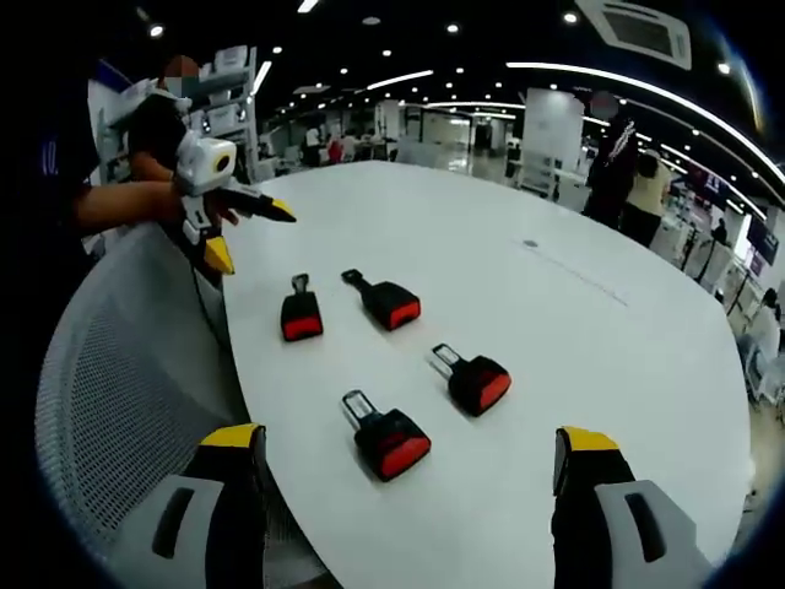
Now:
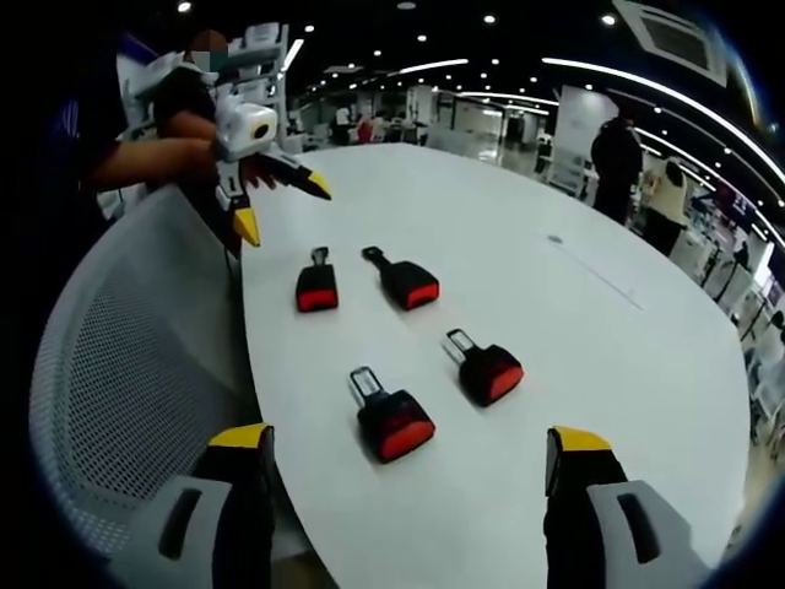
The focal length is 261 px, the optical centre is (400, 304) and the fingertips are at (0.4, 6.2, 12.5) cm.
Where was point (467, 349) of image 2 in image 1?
[454, 362]
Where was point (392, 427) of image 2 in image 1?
[389, 445]
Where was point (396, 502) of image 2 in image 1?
[401, 517]
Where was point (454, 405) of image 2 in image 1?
[446, 418]
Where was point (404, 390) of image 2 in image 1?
[396, 409]
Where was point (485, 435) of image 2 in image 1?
[478, 444]
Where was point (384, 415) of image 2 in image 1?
[380, 435]
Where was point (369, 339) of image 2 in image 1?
[357, 362]
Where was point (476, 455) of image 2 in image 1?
[473, 465]
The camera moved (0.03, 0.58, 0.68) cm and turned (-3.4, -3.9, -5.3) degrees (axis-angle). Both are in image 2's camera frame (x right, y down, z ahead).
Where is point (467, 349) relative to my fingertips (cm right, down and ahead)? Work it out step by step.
In image 1: (454, 362)
Lens distortion: small
Corrected for the turn = (454, 362) rotated by (3.4, 3.9, 5.3) degrees = (467, 352)
Parallax in y = 352 - 349 = 3 px, too small to triangulate
Depth ≈ 26.3 cm
Right of the camera ≈ 7.1 cm
Down from the camera ≈ 4.7 cm
From the fingertips = (right, down, depth) - fingertips = (7.1, 4.7, 26.3) - (0.4, 6.2, 12.5) = (6.7, -1.5, 13.8) cm
Between the fingers? no
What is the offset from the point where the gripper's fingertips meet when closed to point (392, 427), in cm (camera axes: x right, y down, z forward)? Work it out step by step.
In image 1: (389, 445)
Lens distortion: small
Corrected for the turn = (389, 445) rotated by (3.4, 3.9, 5.3) degrees = (395, 425)
Parallax in x = 395 - 392 = 3 px, too small to triangulate
Depth ≈ 18.1 cm
Right of the camera ≈ -0.6 cm
Down from the camera ≈ 9.3 cm
From the fingertips = (right, down, depth) - fingertips = (-0.6, 9.3, 18.1) - (0.4, 6.2, 12.5) = (-1.0, 3.1, 5.6) cm
Between the fingers? no
